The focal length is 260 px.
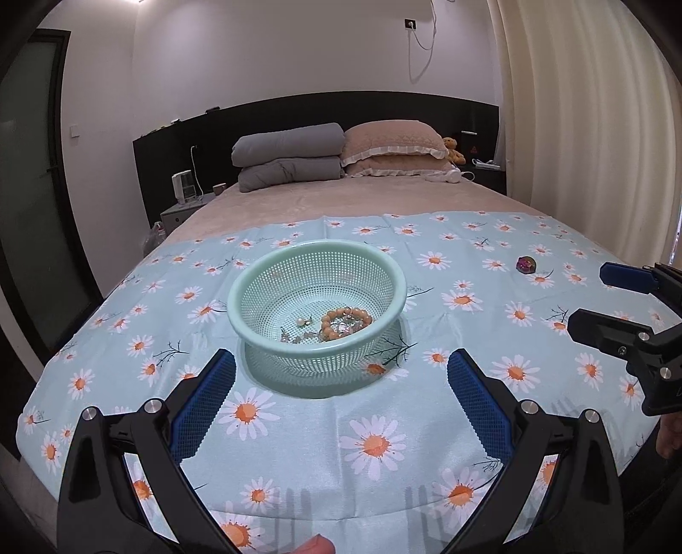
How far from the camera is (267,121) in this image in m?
1.533

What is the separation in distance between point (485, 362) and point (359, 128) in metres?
1.546

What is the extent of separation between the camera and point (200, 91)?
4.536ft

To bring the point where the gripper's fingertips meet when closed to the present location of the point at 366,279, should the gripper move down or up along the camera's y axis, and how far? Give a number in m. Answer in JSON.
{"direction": "up", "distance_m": 0.032}

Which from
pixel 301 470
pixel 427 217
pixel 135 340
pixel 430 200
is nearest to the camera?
pixel 301 470

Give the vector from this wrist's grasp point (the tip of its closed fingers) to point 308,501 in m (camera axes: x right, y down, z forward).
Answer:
(-0.026, 0.146, 0.022)

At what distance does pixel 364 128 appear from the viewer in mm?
1410

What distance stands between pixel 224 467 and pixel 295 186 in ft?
4.237

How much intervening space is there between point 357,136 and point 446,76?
1.031 m

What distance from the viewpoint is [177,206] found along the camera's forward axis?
149.8cm

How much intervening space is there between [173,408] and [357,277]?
326 mm

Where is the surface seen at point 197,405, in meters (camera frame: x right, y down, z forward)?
(-0.048, 0.043, 0.072)

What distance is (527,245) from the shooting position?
1.711 ft

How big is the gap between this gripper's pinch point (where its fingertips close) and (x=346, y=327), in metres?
0.201

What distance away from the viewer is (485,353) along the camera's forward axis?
279mm

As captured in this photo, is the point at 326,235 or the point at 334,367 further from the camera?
the point at 326,235

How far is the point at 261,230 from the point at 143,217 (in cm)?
177.5

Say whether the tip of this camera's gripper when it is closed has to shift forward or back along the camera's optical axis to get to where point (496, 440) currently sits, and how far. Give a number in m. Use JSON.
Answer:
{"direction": "back", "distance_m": 0.071}

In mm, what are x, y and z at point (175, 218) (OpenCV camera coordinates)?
(-1082, -387, 1443)

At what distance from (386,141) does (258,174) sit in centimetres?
74.5

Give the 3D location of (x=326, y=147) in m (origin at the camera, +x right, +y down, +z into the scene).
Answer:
(-0.078, -0.712, 1.318)

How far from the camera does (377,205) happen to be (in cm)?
84.2

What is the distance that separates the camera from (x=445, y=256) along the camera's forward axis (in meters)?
0.491

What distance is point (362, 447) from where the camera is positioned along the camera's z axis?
19.6cm

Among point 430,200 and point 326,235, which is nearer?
point 326,235

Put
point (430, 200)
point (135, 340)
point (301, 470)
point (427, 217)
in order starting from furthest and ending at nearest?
point (430, 200), point (427, 217), point (135, 340), point (301, 470)

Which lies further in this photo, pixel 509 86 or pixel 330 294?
pixel 509 86
